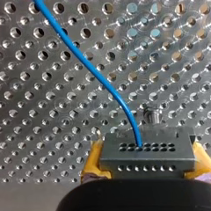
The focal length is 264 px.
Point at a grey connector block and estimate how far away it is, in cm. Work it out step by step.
Pixel: (148, 151)
Edge pixels: (101, 151), (193, 151)
Size in the image = 193 - 101 = 92 px
Real size: about 4.0 cm
Depth = focal length * real size / size in the image = 264 * 4.0 / 92 = 11.5 cm
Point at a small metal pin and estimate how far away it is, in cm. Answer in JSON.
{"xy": [152, 116], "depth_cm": 26.5}
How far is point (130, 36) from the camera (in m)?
0.231
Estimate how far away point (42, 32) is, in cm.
23.7
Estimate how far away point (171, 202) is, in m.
0.079
